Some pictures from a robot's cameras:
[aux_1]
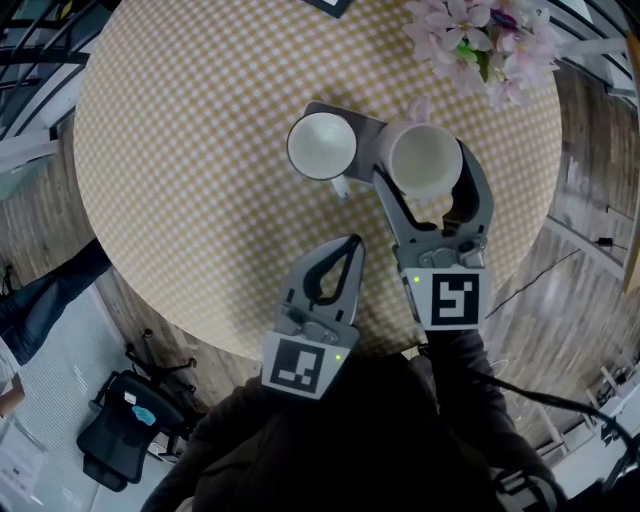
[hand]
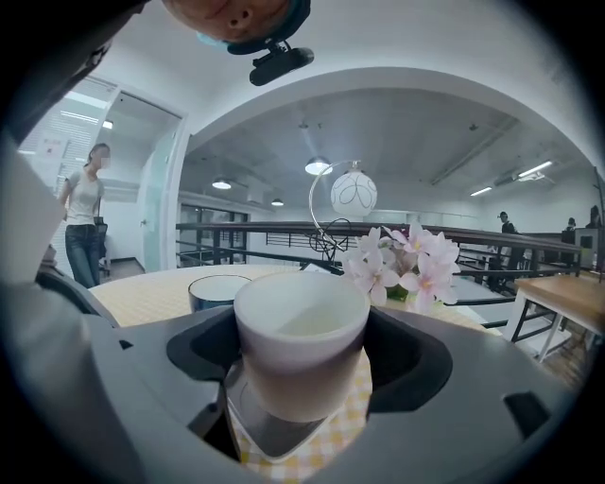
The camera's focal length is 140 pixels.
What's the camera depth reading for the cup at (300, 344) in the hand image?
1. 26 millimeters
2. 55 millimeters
2
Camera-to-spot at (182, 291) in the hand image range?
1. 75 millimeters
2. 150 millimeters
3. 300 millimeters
3
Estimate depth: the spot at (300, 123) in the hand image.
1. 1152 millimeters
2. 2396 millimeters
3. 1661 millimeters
2
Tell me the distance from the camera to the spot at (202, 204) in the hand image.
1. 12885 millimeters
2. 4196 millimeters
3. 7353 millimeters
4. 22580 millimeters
2
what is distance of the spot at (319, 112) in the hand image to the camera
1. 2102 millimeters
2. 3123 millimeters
1
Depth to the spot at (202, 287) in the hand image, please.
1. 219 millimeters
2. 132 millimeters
2
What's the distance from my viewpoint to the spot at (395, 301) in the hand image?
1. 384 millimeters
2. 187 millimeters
2
